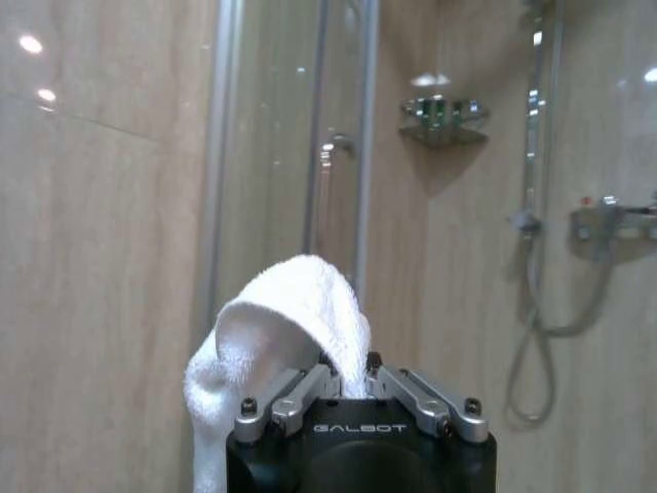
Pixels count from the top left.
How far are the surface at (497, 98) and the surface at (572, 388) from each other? About 65.8 centimetres
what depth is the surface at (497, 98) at About 104.0 centimetres
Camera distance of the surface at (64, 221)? About 59.6 centimetres
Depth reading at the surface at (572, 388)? About 85.8 centimetres
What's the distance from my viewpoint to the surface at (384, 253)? About 107.3 centimetres
